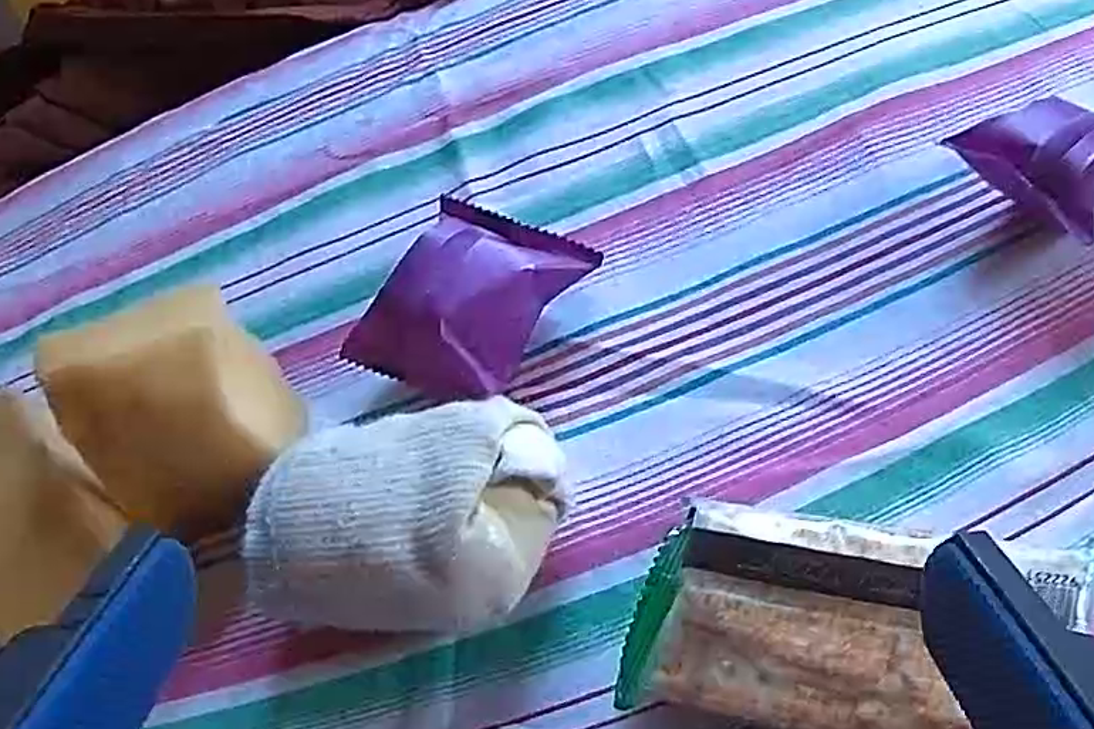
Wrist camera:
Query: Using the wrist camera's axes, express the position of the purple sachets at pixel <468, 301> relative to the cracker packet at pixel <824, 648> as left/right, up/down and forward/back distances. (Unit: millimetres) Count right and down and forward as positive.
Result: [-81, -72, 74]
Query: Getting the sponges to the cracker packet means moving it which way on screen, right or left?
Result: right
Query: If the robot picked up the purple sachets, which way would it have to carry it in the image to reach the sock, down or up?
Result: down
